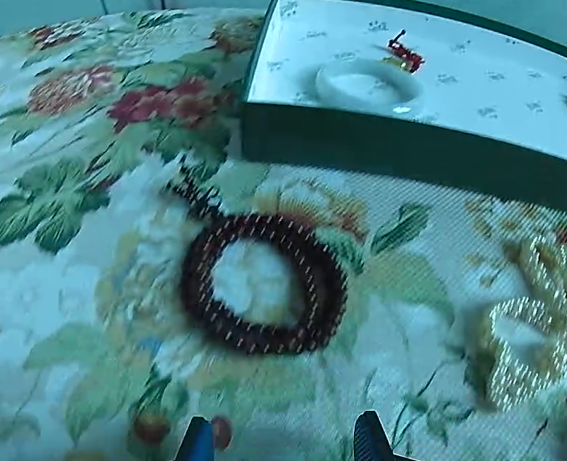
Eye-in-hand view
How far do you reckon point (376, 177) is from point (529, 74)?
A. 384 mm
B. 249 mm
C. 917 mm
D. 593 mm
B
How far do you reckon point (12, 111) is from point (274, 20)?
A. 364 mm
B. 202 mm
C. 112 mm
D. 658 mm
B
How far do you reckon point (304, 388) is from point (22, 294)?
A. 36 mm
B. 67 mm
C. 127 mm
C
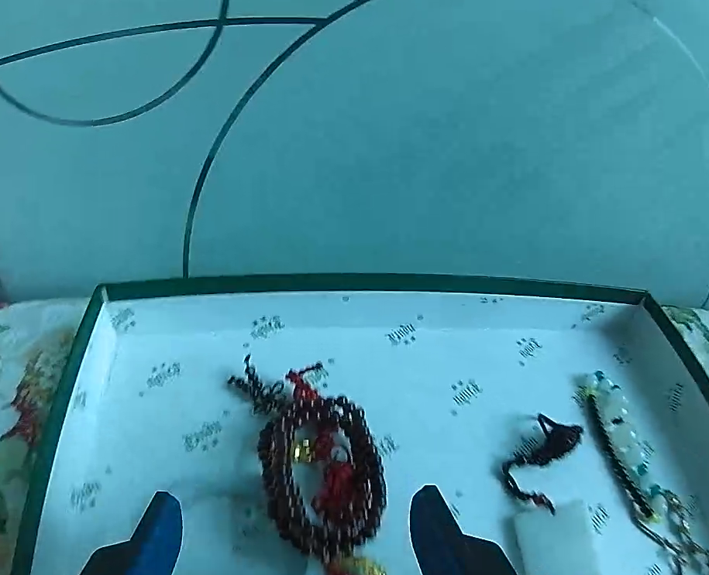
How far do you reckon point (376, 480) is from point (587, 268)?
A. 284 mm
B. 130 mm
A
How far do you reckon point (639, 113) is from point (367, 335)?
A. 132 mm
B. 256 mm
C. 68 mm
B
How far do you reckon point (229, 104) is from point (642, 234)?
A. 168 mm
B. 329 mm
B
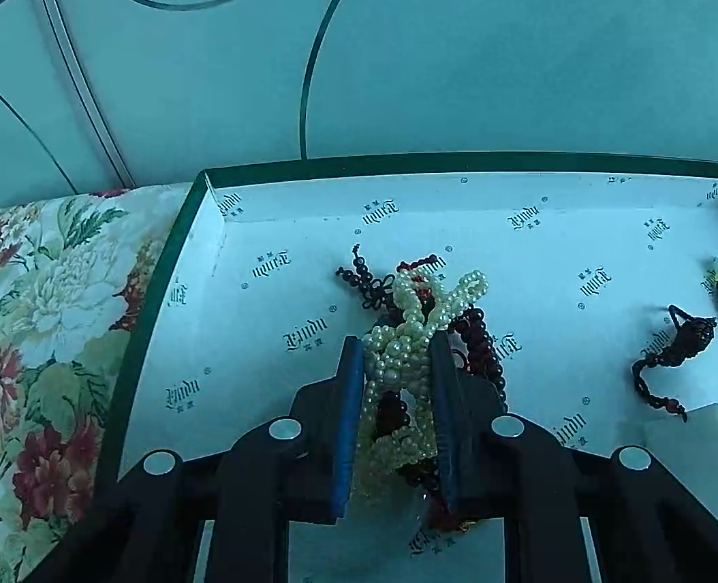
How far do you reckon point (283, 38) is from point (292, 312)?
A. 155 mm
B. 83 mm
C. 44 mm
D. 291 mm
A
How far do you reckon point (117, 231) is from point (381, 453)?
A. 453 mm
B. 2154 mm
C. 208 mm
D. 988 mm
C
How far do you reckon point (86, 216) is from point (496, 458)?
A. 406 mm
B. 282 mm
B
